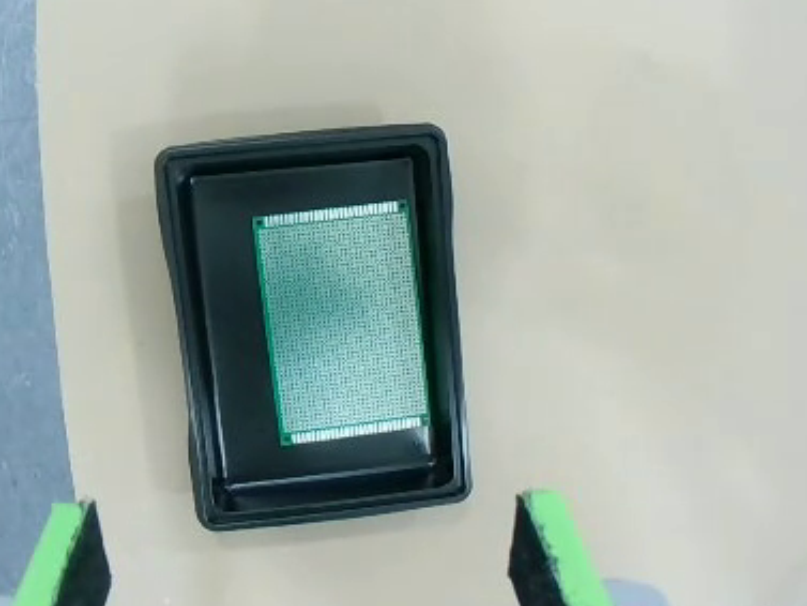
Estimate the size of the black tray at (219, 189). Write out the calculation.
Real span ≈ 19.0 cm
Edge pixels: (297, 134), (340, 518)
Span in pixels = √((340 − 297)² + (518 − 134)²) = 386 px
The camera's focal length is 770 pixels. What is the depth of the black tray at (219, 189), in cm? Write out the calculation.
Depth = focal length × real span / span in pixels = 770 × 19.0 / 386 = 37.9 cm
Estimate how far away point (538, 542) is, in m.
0.118
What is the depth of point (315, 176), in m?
0.385
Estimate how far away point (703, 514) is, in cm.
42.4
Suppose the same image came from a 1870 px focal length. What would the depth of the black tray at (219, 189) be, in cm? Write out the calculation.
Depth = focal length × real span / span in pixels = 1870 × 19.0 / 386 = 92.0 cm
